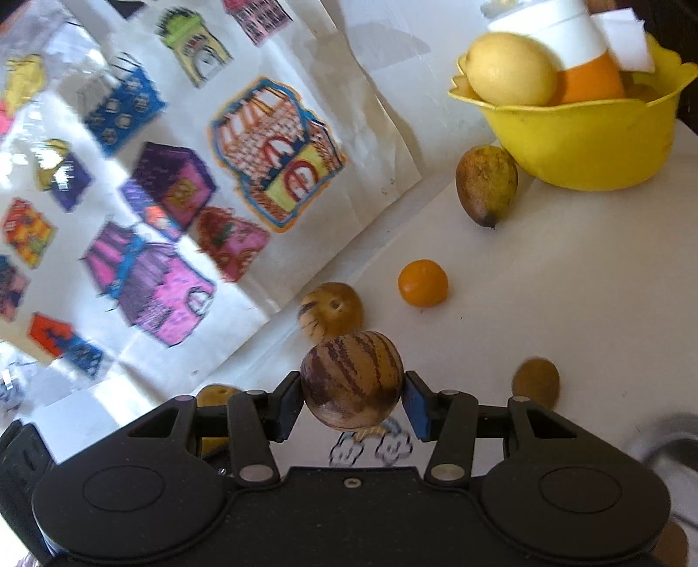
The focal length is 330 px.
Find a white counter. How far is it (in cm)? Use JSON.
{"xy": [567, 305], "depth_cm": 17.0}
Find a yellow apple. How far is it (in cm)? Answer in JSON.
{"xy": [511, 70], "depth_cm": 13.3}
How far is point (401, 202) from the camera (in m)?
0.29
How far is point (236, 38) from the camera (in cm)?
15.9
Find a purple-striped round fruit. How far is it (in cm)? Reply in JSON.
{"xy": [351, 371], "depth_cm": 12.2}
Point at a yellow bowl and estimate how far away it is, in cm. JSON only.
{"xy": [585, 135], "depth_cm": 14.0}
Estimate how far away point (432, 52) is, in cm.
22.6
